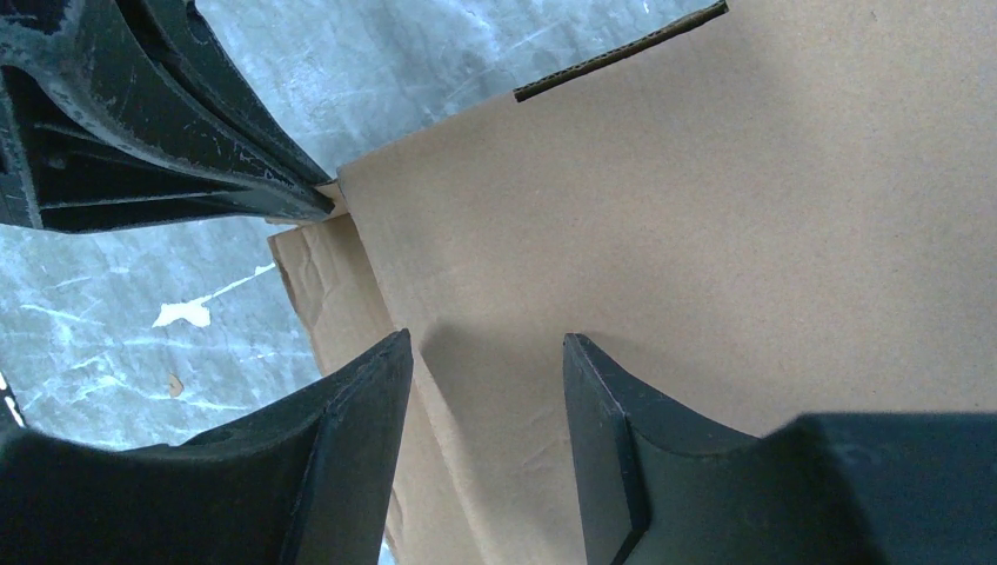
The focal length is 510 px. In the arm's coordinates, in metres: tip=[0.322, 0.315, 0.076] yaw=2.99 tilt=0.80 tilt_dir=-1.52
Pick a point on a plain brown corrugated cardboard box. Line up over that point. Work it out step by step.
Plain brown corrugated cardboard box: at (721, 208)
Spot straight below the gripper: (491, 341)
Offset right in the picture ≈ 0.063 m
Offset up in the picture ≈ 0.038 m
Picture right, in the arm's axes = (cos(yaw), sin(yaw)) = (cos(2.99), sin(2.99)) = (-0.989, 0.151)
Picture up, in the arm's axes = (-sin(yaw), cos(yaw)) = (-0.151, -0.989)
Move = offset right × picture right + offset up × picture up = 0.063 × (-0.989, 0.151) + 0.038 × (-0.151, -0.989) = (-0.068, -0.028) m
Target = tip + move = (0.322, 0.315) + (-0.068, -0.028) = (0.254, 0.287) m
Length of the move = √((-0.068)² + (-0.028)²) = 0.074 m
Already lined up (within 0.02 m)? 0.074 ≥ 0.02, so no
